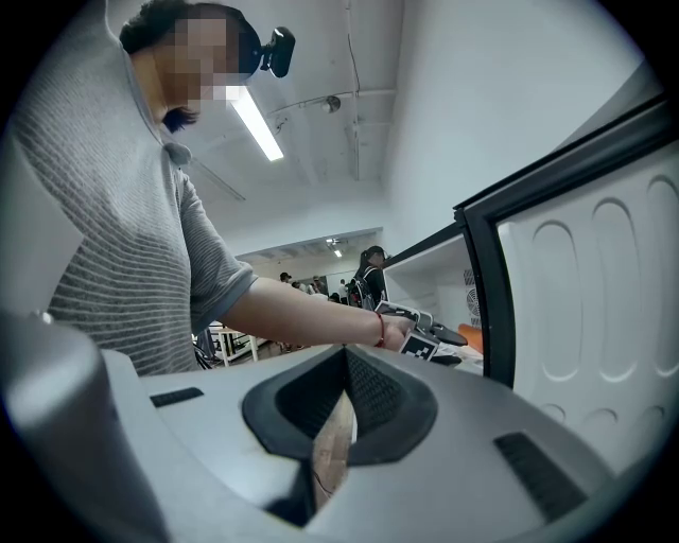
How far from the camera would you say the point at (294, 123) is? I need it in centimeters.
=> Depth: 159.4 centimeters.
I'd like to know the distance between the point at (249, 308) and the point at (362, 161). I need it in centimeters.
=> About 287.6 centimeters apart.
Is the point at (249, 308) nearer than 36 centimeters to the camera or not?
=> yes
